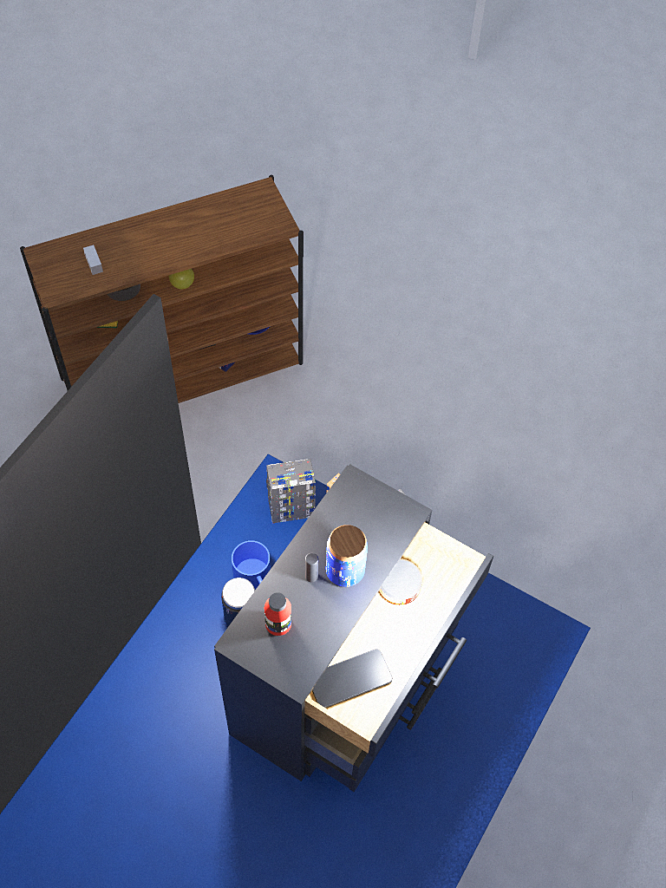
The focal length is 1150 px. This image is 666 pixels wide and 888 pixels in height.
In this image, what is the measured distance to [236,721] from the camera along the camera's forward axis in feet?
7.666

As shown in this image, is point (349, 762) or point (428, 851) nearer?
point (349, 762)

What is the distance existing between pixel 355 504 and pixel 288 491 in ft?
1.431

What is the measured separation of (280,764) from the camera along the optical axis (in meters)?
2.402

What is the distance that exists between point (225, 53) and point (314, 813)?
11.295 feet

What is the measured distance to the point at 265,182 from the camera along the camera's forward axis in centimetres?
351.6

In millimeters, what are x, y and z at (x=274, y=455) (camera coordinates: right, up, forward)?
(-194, -39, 3793)

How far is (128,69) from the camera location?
15.552 ft

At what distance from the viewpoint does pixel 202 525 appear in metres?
3.653

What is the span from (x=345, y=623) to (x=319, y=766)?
402 millimetres

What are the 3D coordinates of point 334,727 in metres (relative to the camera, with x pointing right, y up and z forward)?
(0.002, -0.504, 2.040)

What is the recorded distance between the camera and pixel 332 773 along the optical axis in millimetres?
2285

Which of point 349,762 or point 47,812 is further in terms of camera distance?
point 47,812

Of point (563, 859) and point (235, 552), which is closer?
point (235, 552)

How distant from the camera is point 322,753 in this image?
7.274ft

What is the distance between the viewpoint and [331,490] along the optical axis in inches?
87.00

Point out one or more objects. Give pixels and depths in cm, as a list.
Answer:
- box [290, 490]: 260.6 cm
- cylinder [311, 567]: 205.3 cm

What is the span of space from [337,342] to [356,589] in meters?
2.034
